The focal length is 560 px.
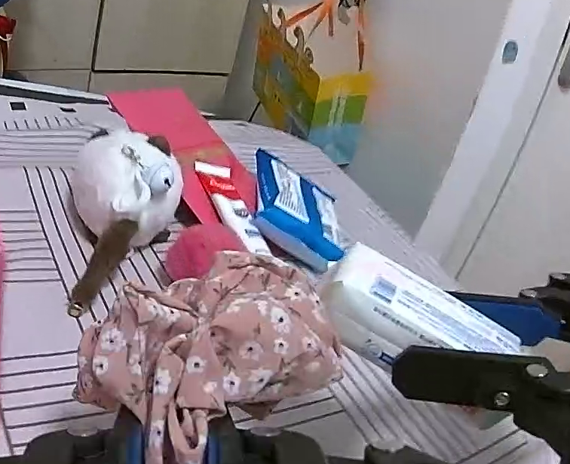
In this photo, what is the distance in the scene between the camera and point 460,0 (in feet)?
2.573

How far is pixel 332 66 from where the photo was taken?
0.882 m

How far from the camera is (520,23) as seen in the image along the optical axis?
0.734 meters

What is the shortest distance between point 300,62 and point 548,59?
15.94 inches

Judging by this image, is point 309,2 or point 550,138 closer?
point 550,138

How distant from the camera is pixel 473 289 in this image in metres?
1.041

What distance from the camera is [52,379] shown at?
10.10 inches

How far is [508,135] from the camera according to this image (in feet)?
2.781

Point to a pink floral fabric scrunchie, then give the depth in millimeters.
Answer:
(216, 338), 134 millimeters

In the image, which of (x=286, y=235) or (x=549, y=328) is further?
(x=286, y=235)

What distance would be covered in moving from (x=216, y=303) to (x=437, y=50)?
2.598 feet

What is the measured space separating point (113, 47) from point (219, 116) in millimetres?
345

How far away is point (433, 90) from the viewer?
33.22 inches

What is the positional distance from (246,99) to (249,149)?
0.724 meters

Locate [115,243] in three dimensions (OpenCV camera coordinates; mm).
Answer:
(-97, 6, 315)

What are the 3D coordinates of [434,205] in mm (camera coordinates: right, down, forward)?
(238, -44, 870)

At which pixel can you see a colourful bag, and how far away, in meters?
(314, 96), 0.884 meters

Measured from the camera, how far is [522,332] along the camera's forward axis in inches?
8.46

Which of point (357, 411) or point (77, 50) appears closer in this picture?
point (357, 411)

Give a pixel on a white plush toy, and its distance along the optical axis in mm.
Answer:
[133,183], 334 mm
